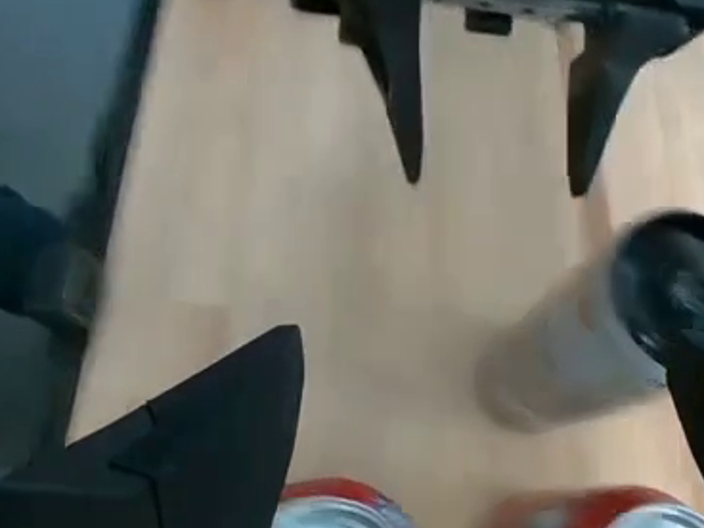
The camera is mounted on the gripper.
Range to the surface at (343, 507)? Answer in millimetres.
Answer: 181 mm
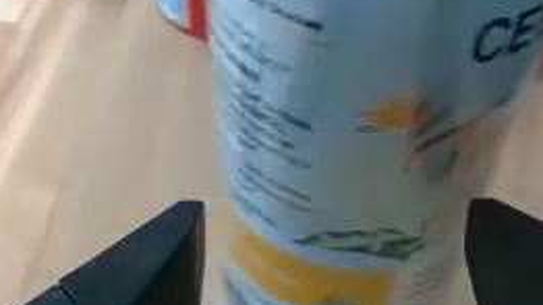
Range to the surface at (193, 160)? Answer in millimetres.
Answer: 205 mm
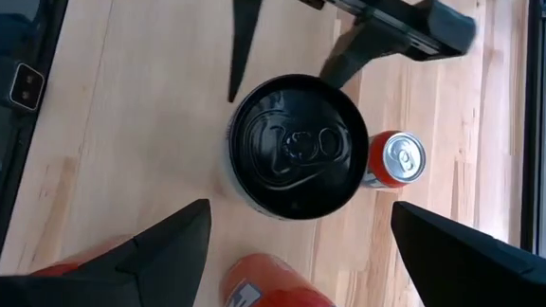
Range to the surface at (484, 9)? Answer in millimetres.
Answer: 538 mm
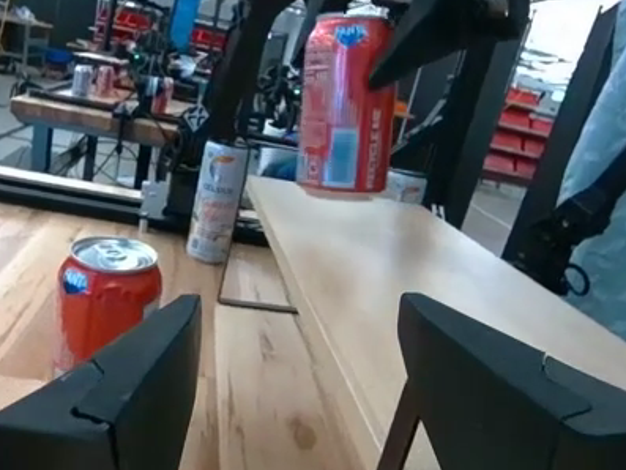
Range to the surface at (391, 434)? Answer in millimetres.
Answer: 150 mm
